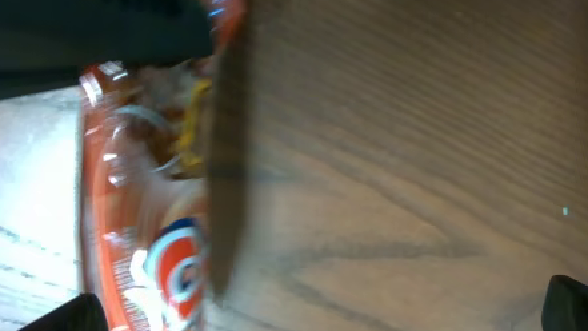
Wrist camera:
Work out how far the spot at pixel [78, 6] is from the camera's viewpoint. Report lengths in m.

It's 0.083 m away.

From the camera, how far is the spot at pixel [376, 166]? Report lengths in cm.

21.0 cm or so.

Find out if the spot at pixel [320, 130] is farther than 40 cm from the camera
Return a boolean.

False

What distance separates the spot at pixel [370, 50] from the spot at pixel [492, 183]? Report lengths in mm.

approx 97 mm

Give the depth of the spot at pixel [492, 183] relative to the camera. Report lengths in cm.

Somewhere near 22.3 cm.

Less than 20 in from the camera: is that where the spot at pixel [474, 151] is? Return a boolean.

True

